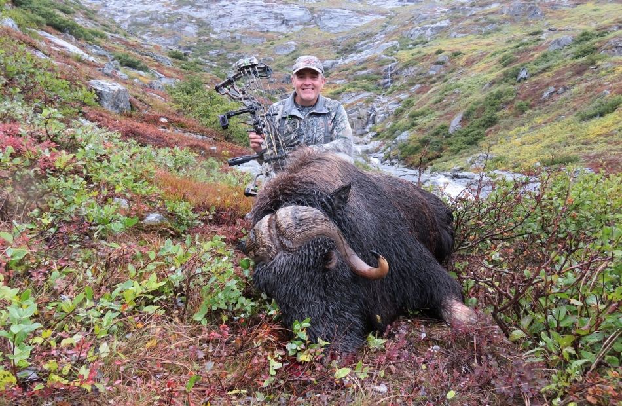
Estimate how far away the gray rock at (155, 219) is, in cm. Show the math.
Endpoints: (142, 220), (167, 220)
Actual span ≈ 29.4 cm
Span in pixels = 167 − 142 = 25 px
Focal length ≈ 350 px
Depth = focal length × actual span / span in pixels = 350 × 29.4 / 25 = 411.6 cm
